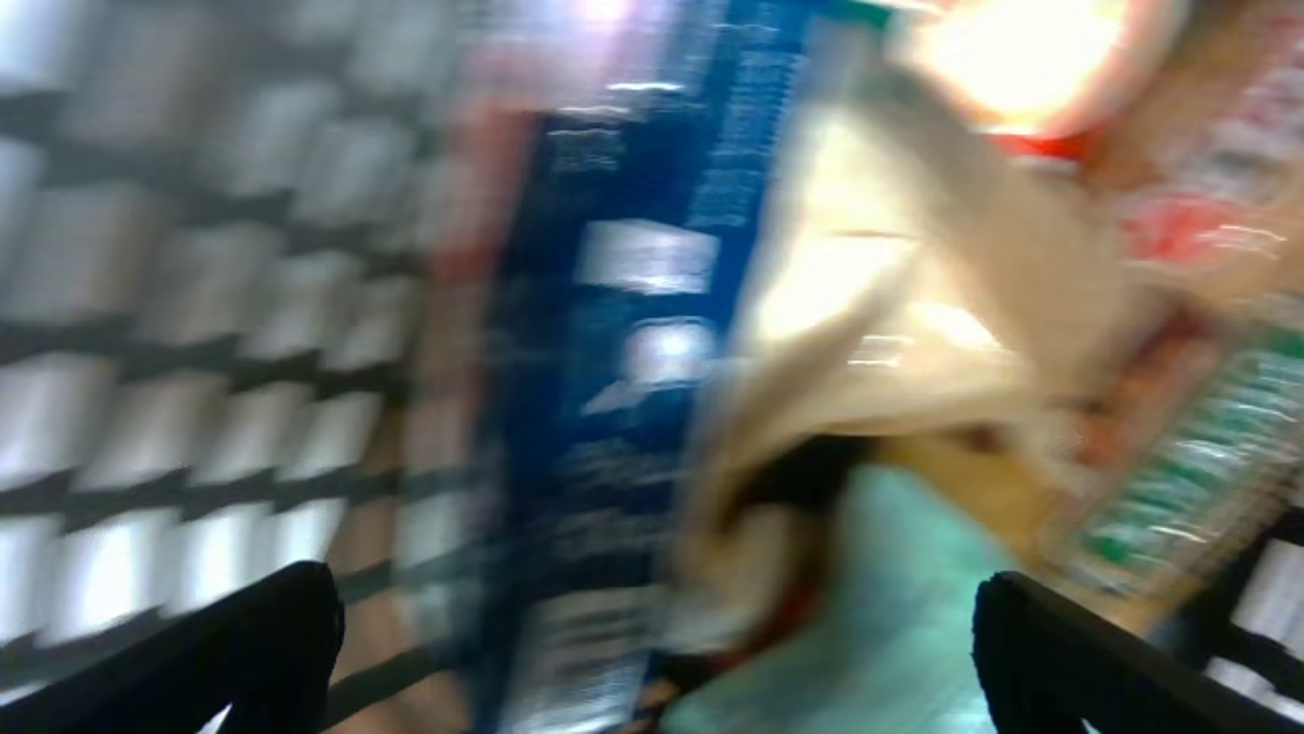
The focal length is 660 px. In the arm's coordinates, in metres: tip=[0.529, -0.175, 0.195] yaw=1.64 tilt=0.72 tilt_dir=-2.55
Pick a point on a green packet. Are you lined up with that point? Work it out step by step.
Green packet: at (1192, 500)
Going straight down, the gripper lands at: (809, 532)
Error right in the picture ~ 0.095 m
Error up in the picture ~ 0.011 m
Picture right, in the arm's axes = (cos(yaw), sin(yaw)) = (cos(1.64), sin(1.64)) = (-0.069, 0.998)
Picture up, in the arm's axes = (-sin(yaw), cos(yaw)) = (-0.998, -0.069)
Move = error right * picture right + error up * picture up = 0.095 * (-0.069, 0.998) + 0.011 * (-0.998, -0.069) = (-0.018, 0.094) m
Goal = tip + move = (0.529, -0.175) + (-0.018, 0.094) = (0.511, -0.081) m
Distance to move = sqrt((-0.018)**2 + 0.094**2) = 0.096 m
Lined up (within 0.02 m)? 0.096 >= 0.02, so no
